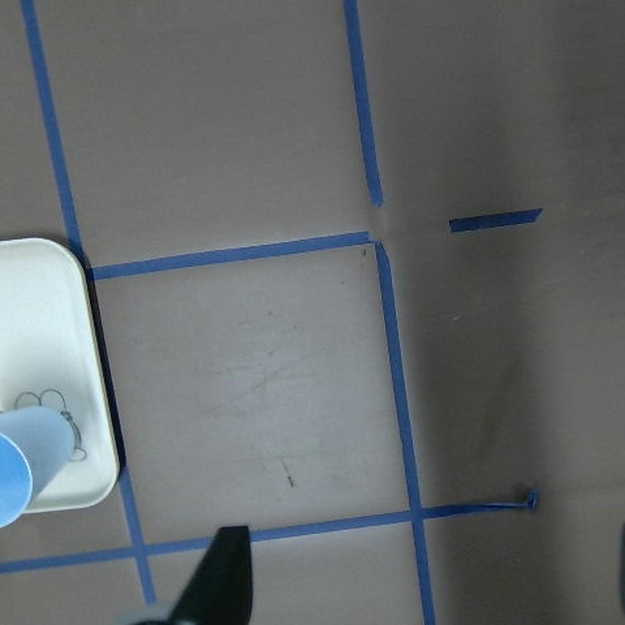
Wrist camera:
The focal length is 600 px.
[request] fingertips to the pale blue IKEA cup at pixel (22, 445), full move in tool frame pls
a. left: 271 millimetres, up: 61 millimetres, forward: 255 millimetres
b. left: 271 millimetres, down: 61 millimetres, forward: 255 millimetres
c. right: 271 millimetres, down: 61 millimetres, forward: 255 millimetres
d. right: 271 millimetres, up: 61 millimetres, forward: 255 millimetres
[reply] b.
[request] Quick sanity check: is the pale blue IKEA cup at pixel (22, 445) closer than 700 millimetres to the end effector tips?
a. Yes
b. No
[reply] a.
